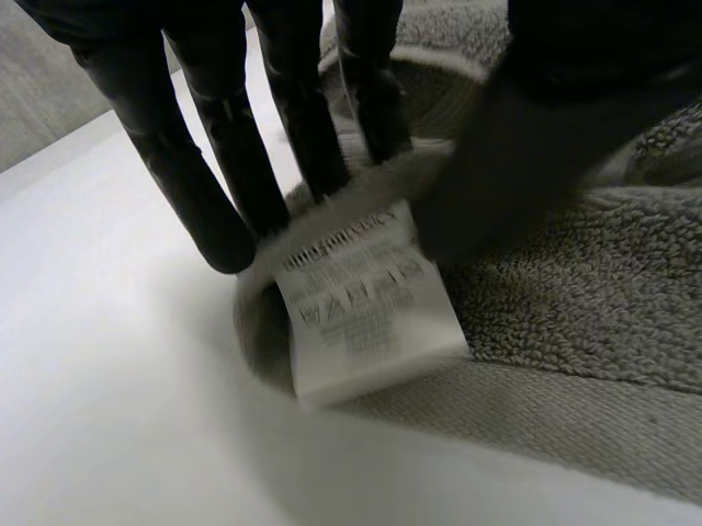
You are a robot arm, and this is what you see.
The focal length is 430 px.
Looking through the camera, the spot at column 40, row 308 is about 10.1 in away.
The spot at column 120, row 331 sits 8.9 in from the camera.
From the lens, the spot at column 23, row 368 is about 8.8 in away.
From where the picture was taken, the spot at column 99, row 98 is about 22.1 in away.
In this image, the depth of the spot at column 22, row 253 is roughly 12.6 in.
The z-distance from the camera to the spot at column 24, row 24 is 19.4 in.
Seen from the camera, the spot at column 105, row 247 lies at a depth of 11.5 in.
